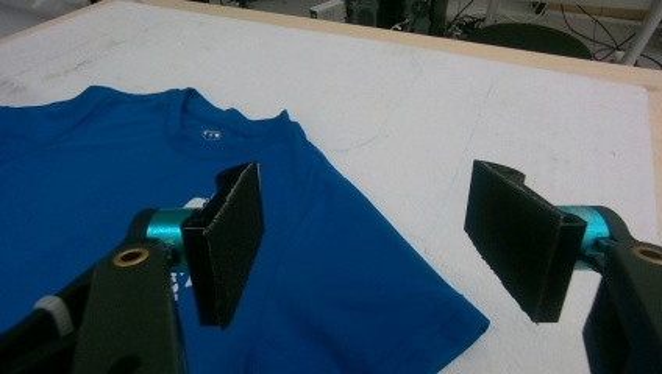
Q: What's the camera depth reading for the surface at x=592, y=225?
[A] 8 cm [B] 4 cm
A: [A]
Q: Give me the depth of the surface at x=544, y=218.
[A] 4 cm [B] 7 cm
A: [B]
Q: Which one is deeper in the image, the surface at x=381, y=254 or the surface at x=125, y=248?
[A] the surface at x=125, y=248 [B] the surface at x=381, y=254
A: [B]
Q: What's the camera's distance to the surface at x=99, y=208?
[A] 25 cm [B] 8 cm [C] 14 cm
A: [A]
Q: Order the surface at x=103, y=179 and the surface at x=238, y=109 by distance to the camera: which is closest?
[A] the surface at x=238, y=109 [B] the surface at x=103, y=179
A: [B]
